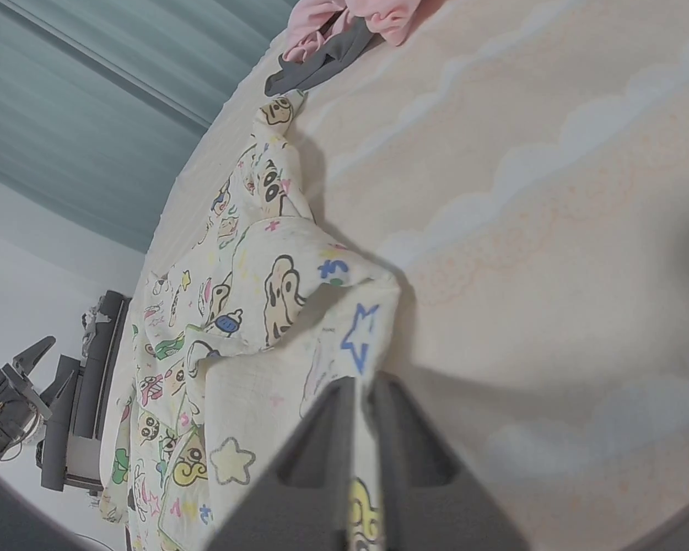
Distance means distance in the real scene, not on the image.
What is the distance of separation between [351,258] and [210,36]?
5.250 ft

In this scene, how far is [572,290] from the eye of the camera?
0.062 meters

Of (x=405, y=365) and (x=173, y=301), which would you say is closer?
(x=405, y=365)

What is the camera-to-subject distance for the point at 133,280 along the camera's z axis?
7.328ft

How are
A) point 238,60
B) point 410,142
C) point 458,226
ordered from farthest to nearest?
point 238,60 → point 410,142 → point 458,226

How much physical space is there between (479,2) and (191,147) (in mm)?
1862

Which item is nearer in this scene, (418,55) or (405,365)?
(405,365)

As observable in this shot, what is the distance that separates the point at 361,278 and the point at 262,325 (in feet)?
0.186

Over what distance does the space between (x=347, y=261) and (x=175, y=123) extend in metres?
1.842

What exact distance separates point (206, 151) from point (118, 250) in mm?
2168

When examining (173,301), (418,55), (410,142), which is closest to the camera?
(410,142)

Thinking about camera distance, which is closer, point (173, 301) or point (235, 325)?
point (235, 325)

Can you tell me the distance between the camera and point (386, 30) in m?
0.160

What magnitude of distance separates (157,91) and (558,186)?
1.853 m

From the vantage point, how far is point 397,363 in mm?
96

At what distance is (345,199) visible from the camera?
0.145m

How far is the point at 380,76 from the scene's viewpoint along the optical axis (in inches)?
6.68

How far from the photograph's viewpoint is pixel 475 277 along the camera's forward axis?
84 millimetres

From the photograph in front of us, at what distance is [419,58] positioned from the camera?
14.5 cm

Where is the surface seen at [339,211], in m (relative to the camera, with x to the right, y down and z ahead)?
(-0.003, -0.033, 0.146)

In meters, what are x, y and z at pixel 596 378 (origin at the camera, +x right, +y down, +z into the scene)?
(0.059, 0.027, 0.053)

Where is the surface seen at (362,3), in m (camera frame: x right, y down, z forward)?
(0.012, -0.199, 0.153)

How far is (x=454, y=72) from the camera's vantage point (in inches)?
4.63
